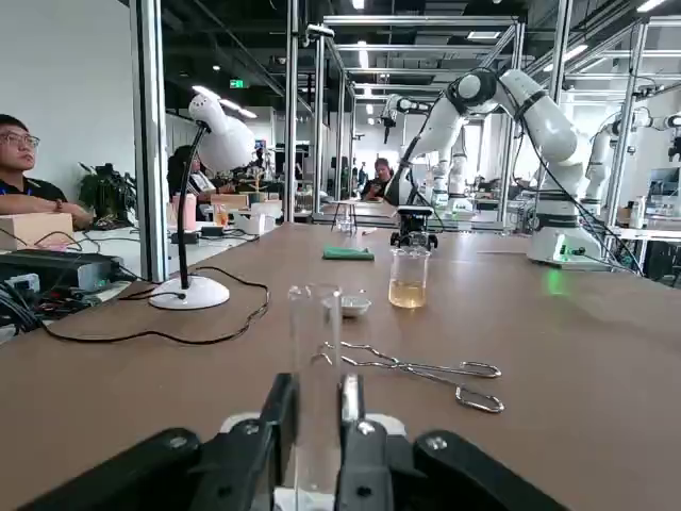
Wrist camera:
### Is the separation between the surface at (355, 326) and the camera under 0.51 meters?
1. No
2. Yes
1

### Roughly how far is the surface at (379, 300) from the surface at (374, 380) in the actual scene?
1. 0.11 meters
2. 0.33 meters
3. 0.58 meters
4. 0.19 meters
2

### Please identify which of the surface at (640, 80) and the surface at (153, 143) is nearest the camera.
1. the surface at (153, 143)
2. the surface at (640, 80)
1

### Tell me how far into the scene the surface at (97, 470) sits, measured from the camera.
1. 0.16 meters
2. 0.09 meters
2

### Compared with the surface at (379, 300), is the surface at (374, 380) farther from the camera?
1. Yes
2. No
2

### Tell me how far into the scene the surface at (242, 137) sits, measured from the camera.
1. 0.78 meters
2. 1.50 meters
1

